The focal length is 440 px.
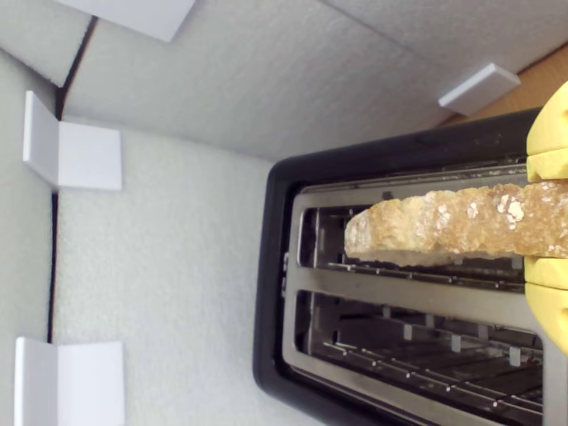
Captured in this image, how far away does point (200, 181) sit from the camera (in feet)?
1.589

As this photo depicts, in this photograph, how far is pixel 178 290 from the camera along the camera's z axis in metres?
0.438

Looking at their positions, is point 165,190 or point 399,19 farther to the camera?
point 165,190

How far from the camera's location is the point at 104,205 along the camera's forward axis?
425 millimetres

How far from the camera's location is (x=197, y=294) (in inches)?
17.55

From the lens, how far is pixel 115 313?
400mm

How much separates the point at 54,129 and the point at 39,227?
93mm

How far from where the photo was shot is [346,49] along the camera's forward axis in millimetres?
380

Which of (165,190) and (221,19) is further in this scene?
(165,190)

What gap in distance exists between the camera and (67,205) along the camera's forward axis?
0.400m

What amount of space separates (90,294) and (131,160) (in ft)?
0.450

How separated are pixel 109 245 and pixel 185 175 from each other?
109mm

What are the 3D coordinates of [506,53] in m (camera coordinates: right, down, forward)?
(0.200, -0.144, 0.397)

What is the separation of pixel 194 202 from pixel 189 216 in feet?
0.055

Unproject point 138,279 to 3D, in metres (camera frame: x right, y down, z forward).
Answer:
(-0.140, 0.064, 0.422)

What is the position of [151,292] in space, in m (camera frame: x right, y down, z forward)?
(-0.128, 0.077, 0.424)

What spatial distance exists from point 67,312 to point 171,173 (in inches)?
6.64

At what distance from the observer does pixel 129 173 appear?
44.3 cm

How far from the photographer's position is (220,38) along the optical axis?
357mm

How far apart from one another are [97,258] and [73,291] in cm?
3.7
